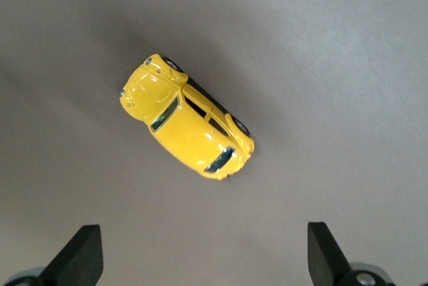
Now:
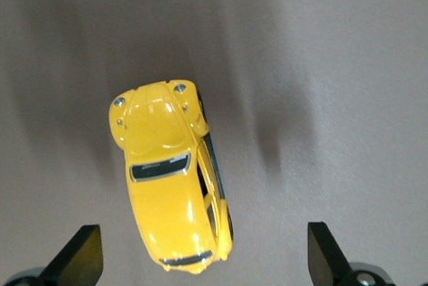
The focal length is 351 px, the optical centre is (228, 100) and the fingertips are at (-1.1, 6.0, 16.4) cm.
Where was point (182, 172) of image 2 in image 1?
[178, 108]
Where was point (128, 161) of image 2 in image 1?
[147, 123]
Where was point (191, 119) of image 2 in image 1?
[167, 75]
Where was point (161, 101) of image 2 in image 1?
[145, 77]
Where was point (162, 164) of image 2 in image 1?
[165, 112]
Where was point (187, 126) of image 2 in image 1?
[167, 81]
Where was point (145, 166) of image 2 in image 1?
[157, 120]
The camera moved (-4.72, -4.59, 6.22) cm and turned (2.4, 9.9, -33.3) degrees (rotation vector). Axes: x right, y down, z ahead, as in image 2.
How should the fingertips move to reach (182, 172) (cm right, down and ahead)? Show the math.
In image 1: (178, 108)
Lens distortion: small
With the camera's turn undone = (178, 108) rotated by (-2.4, -9.9, 33.3) degrees = (117, 75)
Parallax in y = 75 - 172 = -97 px
Pixels from centre = 75 - 100 = -25 px
Depth = (focal length * move down - pixels from centre * move ahead) / parallax = (351 * (-4.59) - (-25) * 6.22) / (-97) = (-1611.09 - (-155.5)) / (-97) = -1455.59 / (-97) = 15.0 cm
Right of the camera = (x - centre x) * depth / focal length = (182 - 228) * 15.0 / 351 = -2.0 cm
Down from the camera = (y - centre y) * depth / focal length = (172 - 100) * 15.0 / 351 = 3.1 cm
From the fingertips = (right, down, depth) - fingertips = (-2.0, 3.1, 15.0) - (-1.1, 6.0, 16.4) = (-0.9, -2.9, -1.4) cm
Between the fingers? no
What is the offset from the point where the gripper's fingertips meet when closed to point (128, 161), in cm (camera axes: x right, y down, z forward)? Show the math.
In image 1: (147, 123)
Lens distortion: small
With the camera's turn undone = (147, 123) rotated by (-2.4, -9.9, 33.3) degrees = (80, 70)
Parallax in y = 70 - 161 = -91 px
Pixels from centre = 70 - 100 = -30 px
Depth = (focal length * move down - pixels from centre * move ahead) / parallax = (351 * (-4.59) - (-30) * 6.22) / (-91) = (-1611.09 - (-186.6)) / (-91) = -1424.49 / (-91) = 15.7 cm
Right of the camera = (x - centre x) * depth / focal length = (128 - 228) * 15.7 / 351 = -4.5 cm
Down from the camera = (y - centre y) * depth / focal length = (161 - 100) * 15.7 / 351 = 2.7 cm
From the fingertips = (right, down, depth) - fingertips = (-4.5, 2.7, 15.7) - (-1.1, 6.0, 16.4) = (-3.4, -3.3, -0.7) cm
Between the fingers? no
